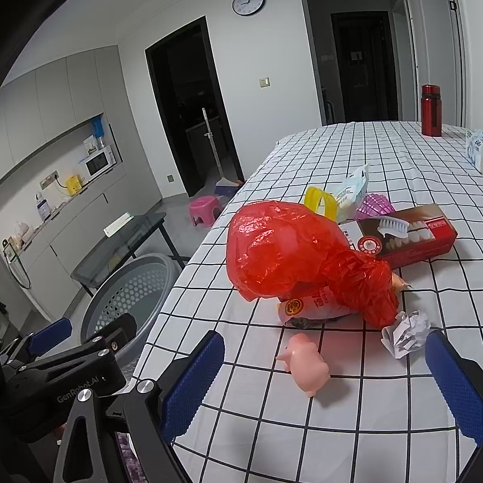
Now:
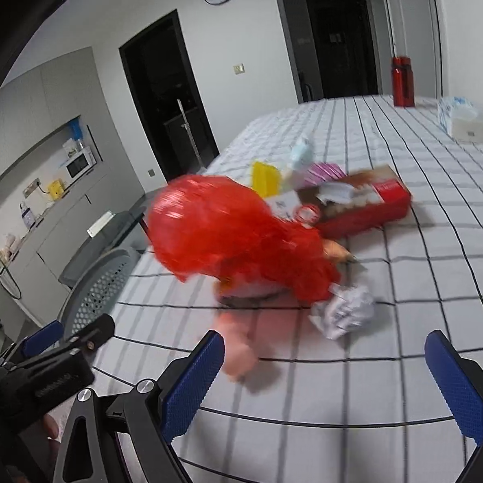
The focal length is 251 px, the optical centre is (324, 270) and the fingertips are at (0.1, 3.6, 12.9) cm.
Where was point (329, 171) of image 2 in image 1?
[381, 203]
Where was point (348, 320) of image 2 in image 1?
[412, 343]
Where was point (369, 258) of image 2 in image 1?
[421, 288]
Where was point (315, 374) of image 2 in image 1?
[381, 388]
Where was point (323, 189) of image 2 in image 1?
[383, 223]
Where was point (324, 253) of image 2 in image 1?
[391, 283]
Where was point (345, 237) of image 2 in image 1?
[399, 267]
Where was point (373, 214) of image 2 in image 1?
[425, 249]
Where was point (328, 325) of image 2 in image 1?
[395, 346]
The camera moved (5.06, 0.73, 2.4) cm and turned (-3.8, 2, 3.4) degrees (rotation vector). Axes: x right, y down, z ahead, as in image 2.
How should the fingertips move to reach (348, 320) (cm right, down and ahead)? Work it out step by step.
Same point in image 1: (412, 343)
Lens distortion: too large to triangulate
Depth ≈ 17.0 cm
Right of the camera = (x - centre x) · depth / focal length = (348 - 324) · 17.0 / 251 = 1.6 cm
Down from the camera = (y - centre y) · depth / focal length = (320 - 270) · 17.0 / 251 = 3.4 cm
Offset = (right, down, depth) - fingertips = (1.6, 3.4, 17.0) - (0.1, 3.6, 12.9) = (1.5, -0.2, 4.1) cm
Between the fingers? no
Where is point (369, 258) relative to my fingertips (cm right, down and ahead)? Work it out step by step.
Same point in image 1: (421, 288)
Lens distortion: too large to triangulate
Depth ≈ 22.8 cm
Right of the camera = (x - centre x) · depth / focal length = (369 - 324) · 22.8 / 251 = 4.1 cm
Down from the camera = (y - centre y) · depth / focal length = (258 - 270) · 22.8 / 251 = -1.1 cm
Offset = (right, down, depth) - fingertips = (4.1, -1.1, 22.8) - (0.1, 3.6, 12.9) = (4.0, -4.7, 9.9) cm
Between the fingers? no
